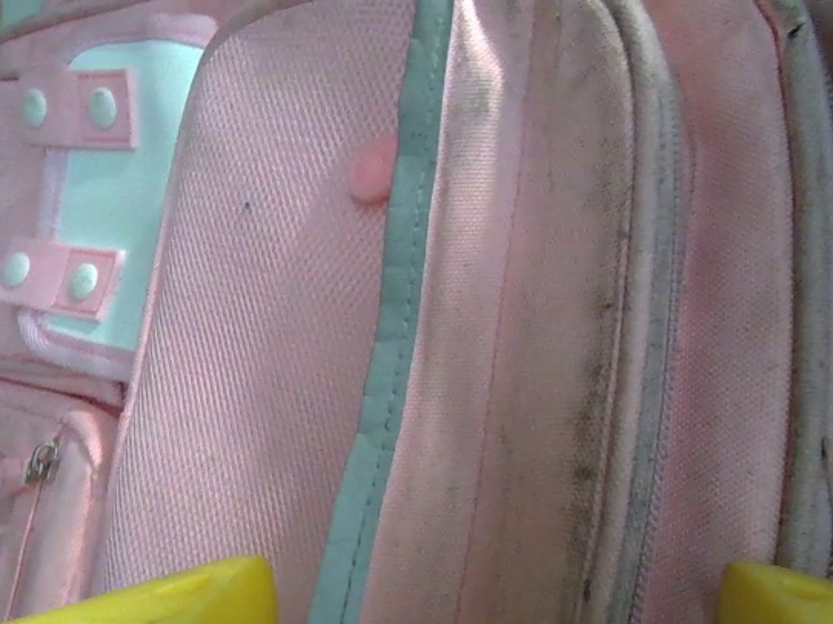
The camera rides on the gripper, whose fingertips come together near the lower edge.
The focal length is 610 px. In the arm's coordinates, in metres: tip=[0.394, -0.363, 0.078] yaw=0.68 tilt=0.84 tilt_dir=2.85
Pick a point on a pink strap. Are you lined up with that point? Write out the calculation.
Pink strap: at (56, 277)
Going straight down, the gripper lands at: (529, 585)
Gap right in the picture ≈ -0.171 m
Gap up in the picture ≈ 0.086 m
Picture right, in the arm's axes = (cos(yaw), sin(yaw)) = (cos(0.68), sin(0.68)) = (0.778, 0.629)
Picture up, in the arm's axes = (-sin(yaw), cos(yaw)) = (-0.629, 0.778)
Move = gap right × picture right + gap up × picture up = -0.171 × (0.778, 0.629) + 0.086 × (-0.629, 0.778) = (-0.187, -0.041) m
Target = tip + move = (0.394, -0.363) + (-0.187, -0.041) = (0.207, -0.404) m
Length of the move = √((-0.187)² + (-0.041)²) = 0.191 m
Lined up (within 0.02 m)? 0.191 ≥ 0.02, so no
